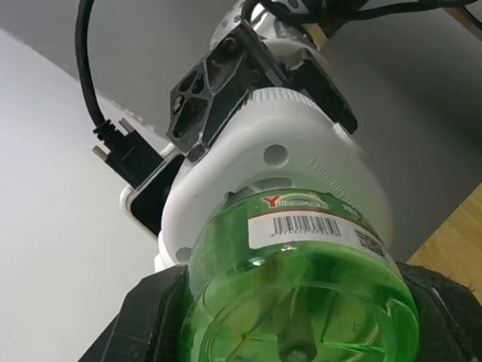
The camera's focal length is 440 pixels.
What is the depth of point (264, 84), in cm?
14.0
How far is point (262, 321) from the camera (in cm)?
7.4
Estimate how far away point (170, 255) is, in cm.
12.2
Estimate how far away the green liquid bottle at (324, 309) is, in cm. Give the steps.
True span ≈ 3.8 cm
Edge pixels: (189, 309), (415, 309)
Span in pixels = 415 - 189 = 226 px
Depth = focal length · true span / span in pixels = 440 · 3.8 / 226 = 7.4 cm
